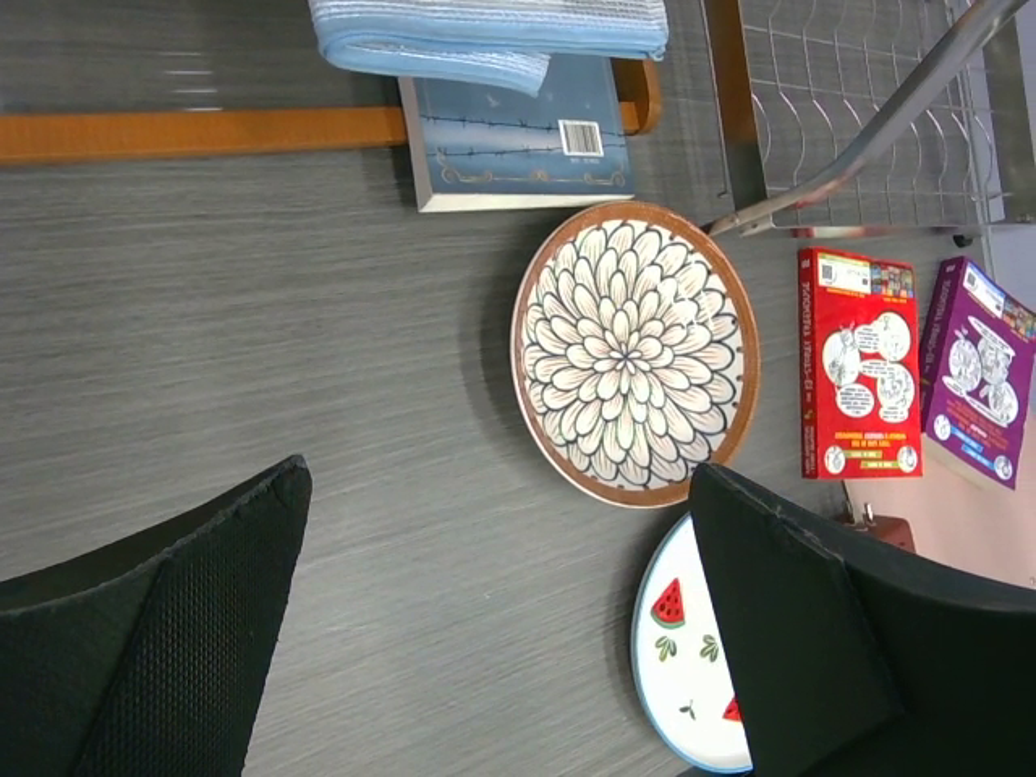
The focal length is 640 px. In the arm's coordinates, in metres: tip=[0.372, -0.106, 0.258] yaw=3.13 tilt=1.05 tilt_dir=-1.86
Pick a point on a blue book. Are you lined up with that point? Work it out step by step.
Blue book: pixel (491, 149)
Going straight down, the gripper lands at: (330, 466)
Offset right in the image ≈ 0.079 m
Offset up in the image ≈ 0.184 m
Image right, in the arm's axes = (cos(yaw), sin(yaw)) = (cos(3.13), sin(3.13)) = (-1.000, 0.012)
Image up, in the arm's axes = (-sin(yaw), cos(yaw)) = (-0.012, -1.000)
Move = offset right · image right + offset up · image up = 0.079 · (-1.000, 0.012) + 0.184 · (-0.012, -1.000) = (-0.081, -0.183) m
New position = tip + move = (0.372, -0.106) + (-0.081, -0.183) = (0.291, -0.289) m
Distance to move = √((-0.081)² + (-0.183)²) = 0.200 m
Lined up (within 0.02 m)? 0.200 ≥ 0.02, so no
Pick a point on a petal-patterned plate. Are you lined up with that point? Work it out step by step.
Petal-patterned plate: pixel (635, 340)
Going straight down, the gripper lands at: (330, 466)
Offset right in the image ≈ 0.208 m
Offset up in the image ≈ 0.087 m
Image right, in the arm's axes = (cos(yaw), sin(yaw)) = (cos(3.13), sin(3.13)) = (-1.000, 0.012)
Image up, in the arm's axes = (-sin(yaw), cos(yaw)) = (-0.012, -1.000)
Move = offset right · image right + offset up · image up = 0.208 · (-1.000, 0.012) + 0.087 · (-0.012, -1.000) = (-0.209, -0.085) m
New position = tip + move = (0.372, -0.106) + (-0.209, -0.085) = (0.163, -0.191) m
Distance to move = √((-0.209)² + (-0.085)²) = 0.226 m
Lined up (within 0.02 m)? 0.226 ≥ 0.02, so no
